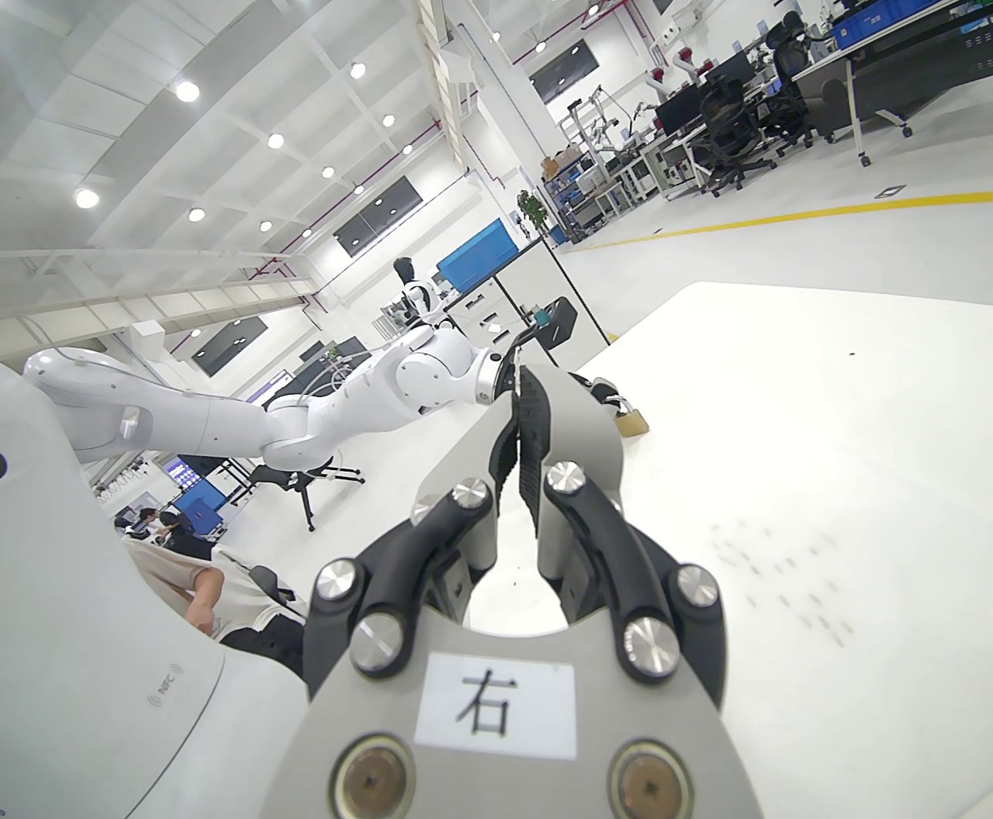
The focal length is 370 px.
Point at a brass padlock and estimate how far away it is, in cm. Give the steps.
Location: (632, 425)
Opposite edges: (617, 396), (637, 435)
Apparent span = √((637 − 617)² + (435 − 396)²) = 44 px
True span ≈ 5.6 cm
Distance = focal length × true span / apparent span = 370 × 5.6 / 44 = 47.1 cm
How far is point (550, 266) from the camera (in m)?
2.128
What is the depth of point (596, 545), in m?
0.075
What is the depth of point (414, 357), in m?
0.469
